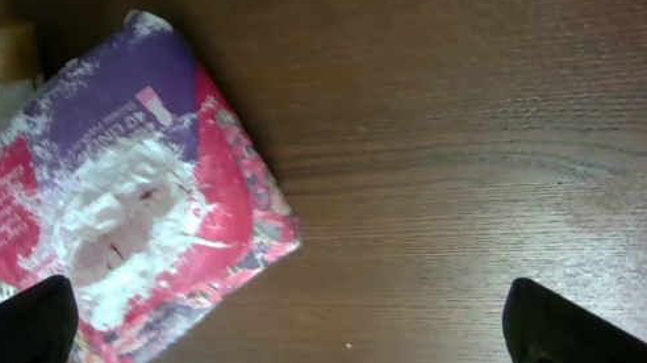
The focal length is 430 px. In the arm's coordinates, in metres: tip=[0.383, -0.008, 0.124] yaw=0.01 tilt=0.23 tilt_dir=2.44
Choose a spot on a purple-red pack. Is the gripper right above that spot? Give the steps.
Purple-red pack: pixel (119, 193)
Going straight down, the gripper lands at: (331, 142)
Gap right in the picture ≈ -0.083 m
Gap up in the picture ≈ -0.010 m
Picture right, in the arm's axes = (cos(yaw), sin(yaw)) = (cos(0.01), sin(0.01)) = (1.000, 0.010)
Picture up, in the arm's axes = (-sin(yaw), cos(yaw)) = (-0.010, 1.000)
Move = gap right · picture right + gap up · picture up = -0.083 · (1.000, 0.010) + (-0.010) · (-0.010, 1.000) = (-0.083, -0.011) m
Goal = tip + move = (0.383, -0.008) + (-0.083, -0.011) = (0.300, -0.019) m
Distance to move = √((-0.083)² + (-0.011)²) = 0.084 m
Lined up (within 0.02 m)? 0.084 ≥ 0.02, so no
